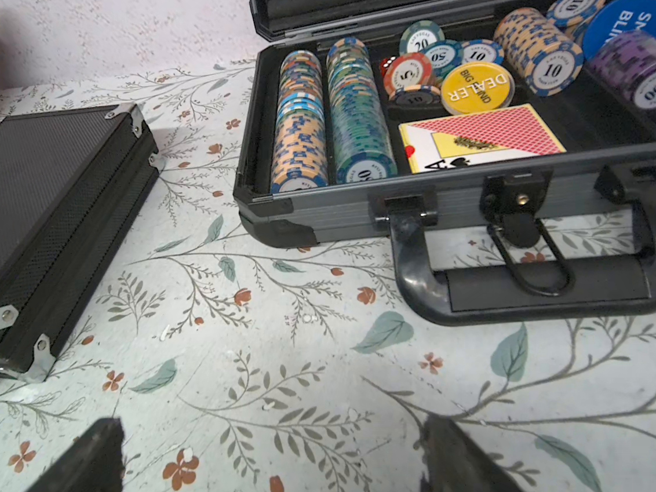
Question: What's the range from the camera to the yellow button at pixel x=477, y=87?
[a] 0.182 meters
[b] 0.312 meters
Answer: b

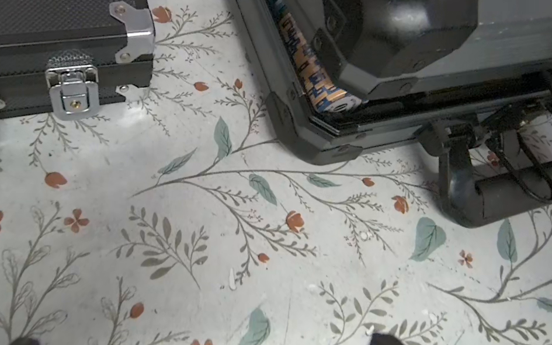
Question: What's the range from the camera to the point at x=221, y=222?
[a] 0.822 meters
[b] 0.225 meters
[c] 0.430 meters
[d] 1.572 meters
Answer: b

